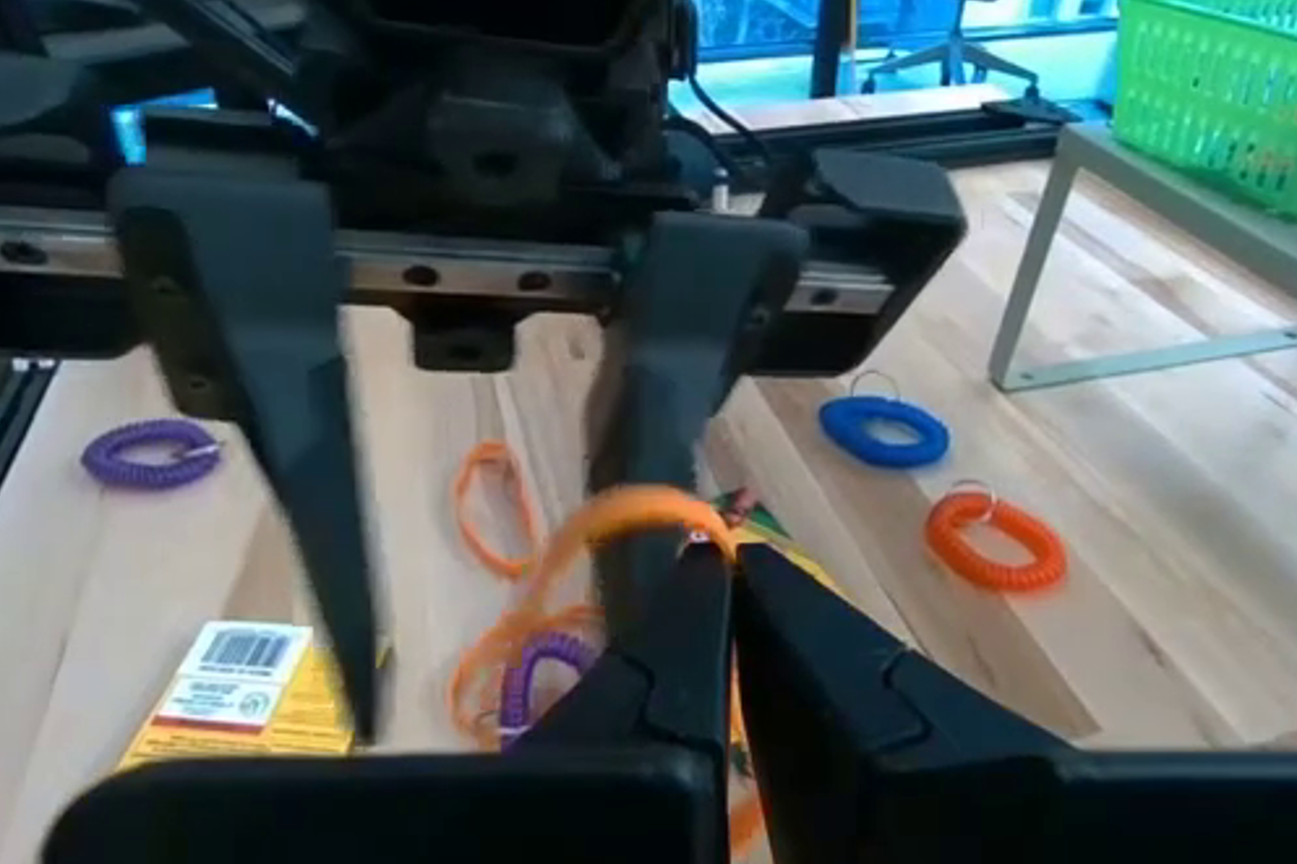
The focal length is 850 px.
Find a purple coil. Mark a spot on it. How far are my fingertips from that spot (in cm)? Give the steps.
Where the fingertips would meet: at (748, 565), depth ≈ 10.9 cm
Purple coil: at (110, 458), depth ≈ 38.5 cm
Forward = object depth - fingertip depth = 38.5 - 10.9 = 27.6 cm
Right of the fingertips ≈ -26.6 cm
Down from the fingertips ≈ -0.2 cm
Straight-line distance = √(forward² + right² + down²) = √(27.6² + (-26.6)² + (-0.2)²) = 38.3 cm
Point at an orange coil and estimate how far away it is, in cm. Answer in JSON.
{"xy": [964, 507], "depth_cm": 36.3}
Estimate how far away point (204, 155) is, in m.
0.127
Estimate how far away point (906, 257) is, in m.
0.166
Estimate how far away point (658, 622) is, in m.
0.080
